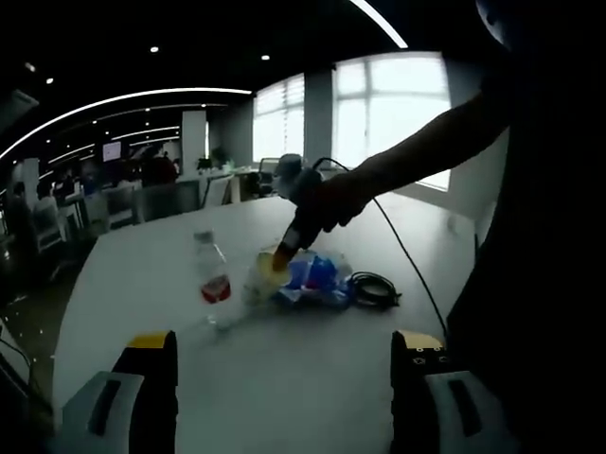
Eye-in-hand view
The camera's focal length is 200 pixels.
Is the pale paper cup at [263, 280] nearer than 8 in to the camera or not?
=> no
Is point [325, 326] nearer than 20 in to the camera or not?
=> yes
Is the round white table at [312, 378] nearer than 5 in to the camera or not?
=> no
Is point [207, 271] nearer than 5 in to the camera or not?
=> no
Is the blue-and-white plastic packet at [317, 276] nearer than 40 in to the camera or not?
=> yes
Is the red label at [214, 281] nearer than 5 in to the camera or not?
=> no
